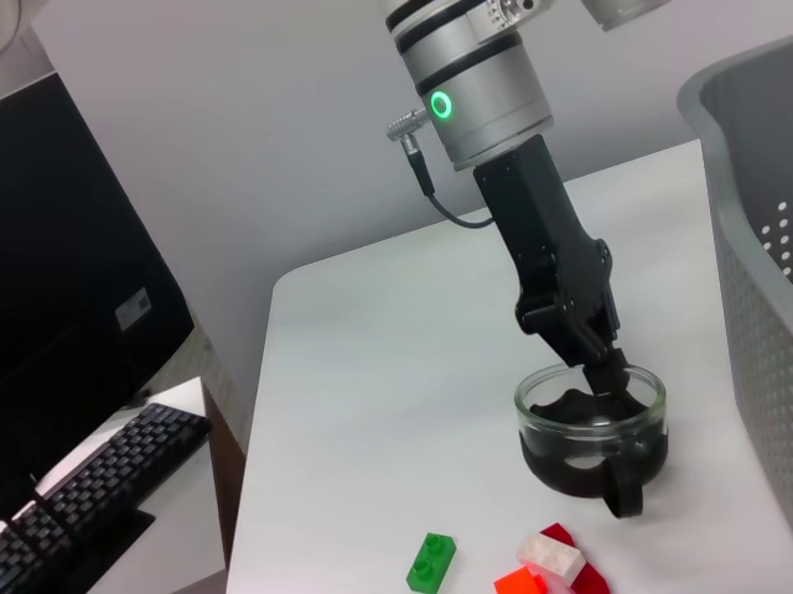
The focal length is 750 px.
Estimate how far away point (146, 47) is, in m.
0.674
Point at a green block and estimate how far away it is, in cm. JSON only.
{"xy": [430, 563], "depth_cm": 40.4}
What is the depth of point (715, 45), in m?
0.714
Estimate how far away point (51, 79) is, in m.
0.759
